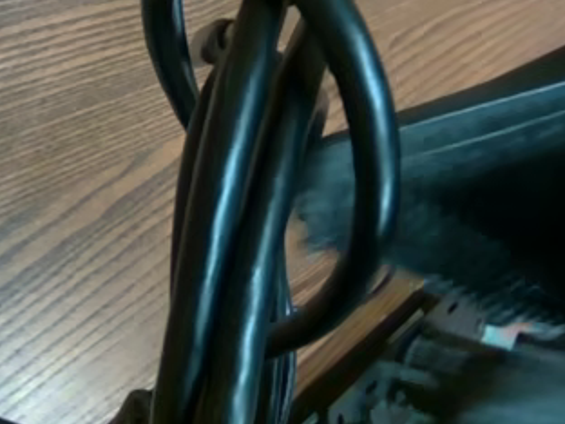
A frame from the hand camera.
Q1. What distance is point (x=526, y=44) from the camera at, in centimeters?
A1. 59.7 centimeters.

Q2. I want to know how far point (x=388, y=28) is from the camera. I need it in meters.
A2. 0.438 meters.

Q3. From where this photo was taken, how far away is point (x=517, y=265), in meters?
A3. 0.109 meters.

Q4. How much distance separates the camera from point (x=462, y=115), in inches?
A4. 4.0 inches.

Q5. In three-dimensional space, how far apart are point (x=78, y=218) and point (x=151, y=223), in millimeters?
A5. 43 millimeters.

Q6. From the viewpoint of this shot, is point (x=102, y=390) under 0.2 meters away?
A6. No.

